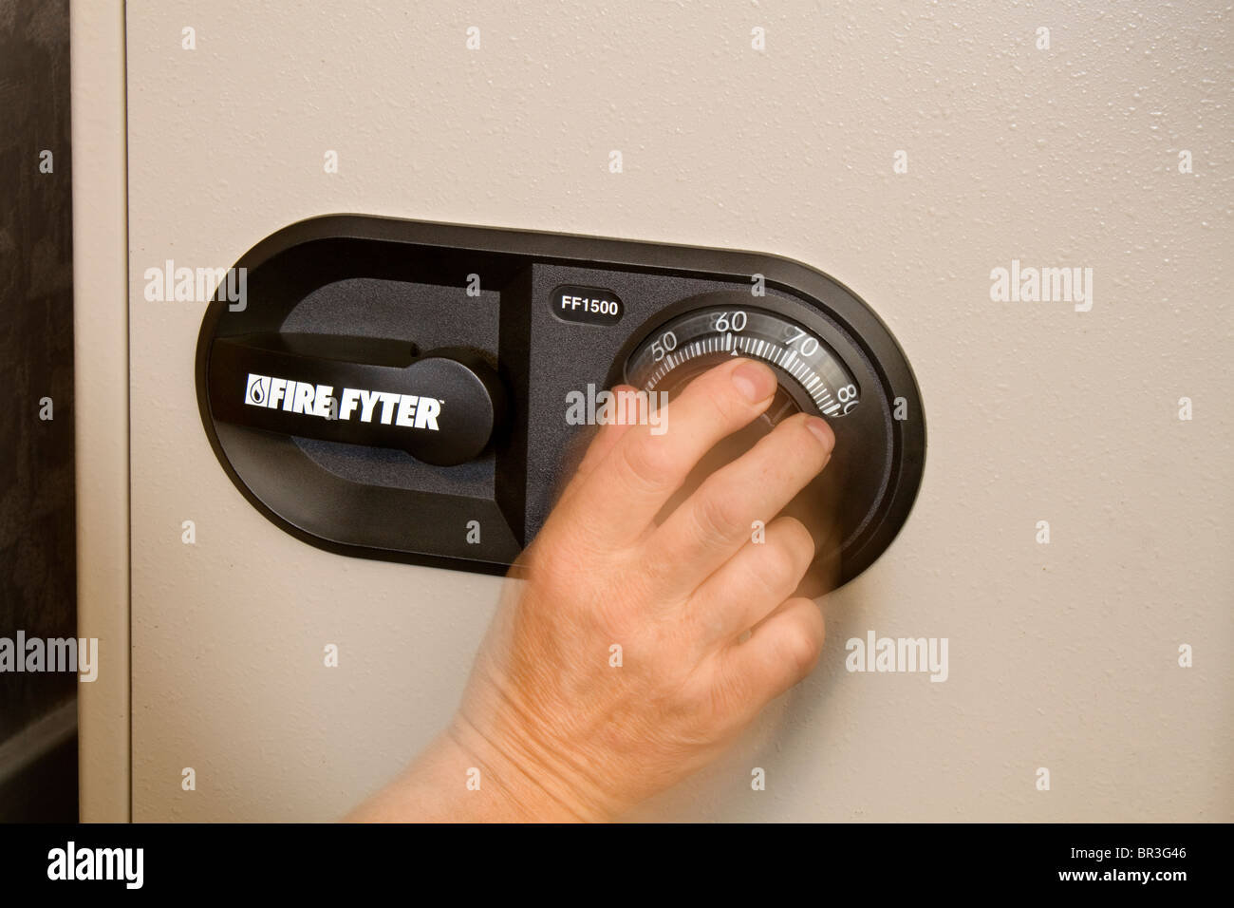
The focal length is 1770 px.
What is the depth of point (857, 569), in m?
0.52
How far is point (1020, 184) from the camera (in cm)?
48.3
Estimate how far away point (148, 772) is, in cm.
58.9
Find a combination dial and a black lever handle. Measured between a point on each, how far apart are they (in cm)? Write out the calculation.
Combination dial: at (802, 387), depth ~ 51.5 cm
Black lever handle: at (359, 391), depth ~ 53.4 cm
Gap in the image plane ~ 13.2 cm
Depth gap = 53.4 - 51.5 = 1.9 cm
Total distance = sqrt(gap in the image plane**2 + depth gap**2) = sqrt(13.2**2 + 1.9**2) = 13.3 cm
